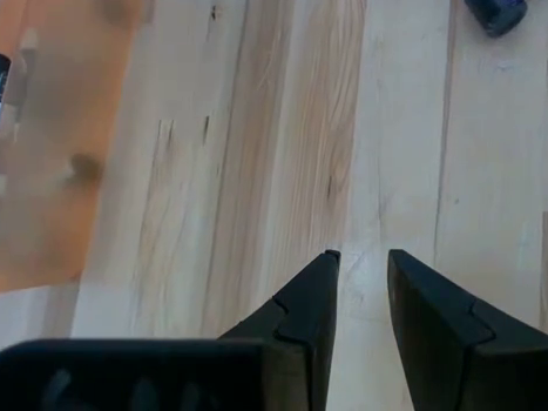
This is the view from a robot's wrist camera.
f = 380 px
gripper to the dark dropper bottle move?? left right up down fwd back
A: 0.064 meters left / 0.080 meters up / 0.089 meters forward
B: 0.064 meters right / 0.080 meters down / 0.089 meters forward
C: 0.064 meters left / 0.080 meters down / 0.089 meters forward
D: 0.064 meters right / 0.080 meters up / 0.089 meters forward
D
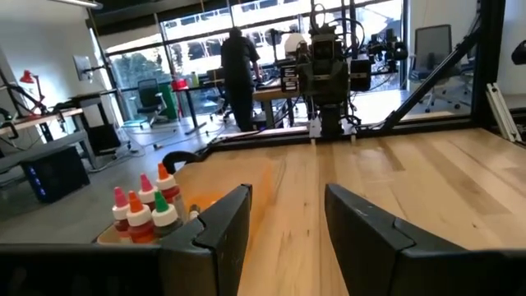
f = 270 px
gripper to the white cap at (165, 218) move?? left right up down fwd back
A: 0.125 meters left / 0.122 meters up / 0.164 meters forward
B: 0.125 meters left / 0.122 meters down / 0.164 meters forward
C: 0.125 meters right / 0.122 meters up / 0.164 meters forward
D: 0.125 meters right / 0.122 meters down / 0.164 meters forward
B
